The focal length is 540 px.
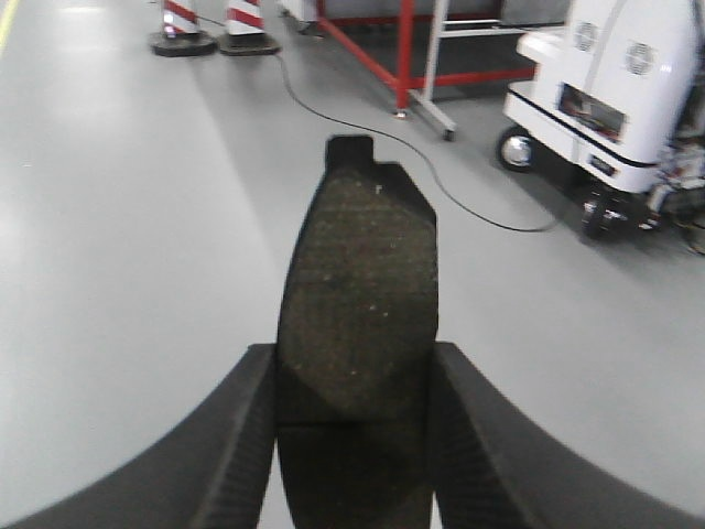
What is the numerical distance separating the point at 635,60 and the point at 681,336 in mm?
797

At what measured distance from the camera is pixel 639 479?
1.165 meters

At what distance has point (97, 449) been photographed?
117.0cm

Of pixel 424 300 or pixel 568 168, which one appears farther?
pixel 568 168

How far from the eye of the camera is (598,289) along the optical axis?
1.681 m

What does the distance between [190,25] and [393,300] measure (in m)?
3.419

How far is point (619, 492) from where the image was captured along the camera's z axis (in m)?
0.071

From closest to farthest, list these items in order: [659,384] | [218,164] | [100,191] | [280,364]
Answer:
[280,364], [659,384], [100,191], [218,164]

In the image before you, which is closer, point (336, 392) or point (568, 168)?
point (336, 392)

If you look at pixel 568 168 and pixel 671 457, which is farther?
pixel 568 168

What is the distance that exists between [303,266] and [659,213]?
1996 mm

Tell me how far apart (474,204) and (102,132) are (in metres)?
1.575

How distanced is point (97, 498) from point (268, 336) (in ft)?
4.630

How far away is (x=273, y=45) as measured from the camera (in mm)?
3301

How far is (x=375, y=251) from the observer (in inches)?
4.73

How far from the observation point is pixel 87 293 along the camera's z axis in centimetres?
154.6

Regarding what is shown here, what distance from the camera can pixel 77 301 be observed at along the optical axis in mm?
1520

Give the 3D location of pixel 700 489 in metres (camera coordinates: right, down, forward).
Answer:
(0.739, 0.515, 1.156)

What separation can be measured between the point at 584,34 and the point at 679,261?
0.801m

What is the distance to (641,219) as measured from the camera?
6.104 feet

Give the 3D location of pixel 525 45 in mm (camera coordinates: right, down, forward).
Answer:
(640, -737, 2003)

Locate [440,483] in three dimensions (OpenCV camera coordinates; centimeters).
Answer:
(1.8, 4.7, 11.0)

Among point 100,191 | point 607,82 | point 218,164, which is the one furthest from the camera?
point 218,164
